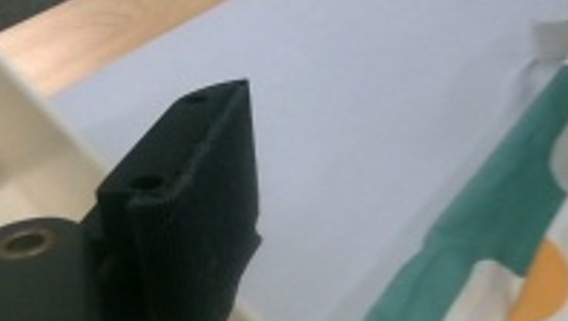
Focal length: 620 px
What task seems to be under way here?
The gripper may be about to handle the patterned item on the right, but the photo alone doesn't make the task certain.

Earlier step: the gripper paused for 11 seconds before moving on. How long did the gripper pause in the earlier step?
It paused for 11 seconds.

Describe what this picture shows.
A black gripper part is held over a plain pale surface, with a green, white and orange patterned item at the right and some light wood at the top left.

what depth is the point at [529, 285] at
About 24.4 centimetres.

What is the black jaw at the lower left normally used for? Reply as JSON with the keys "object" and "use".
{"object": "black gripper jaw", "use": "gripping and holding things"}

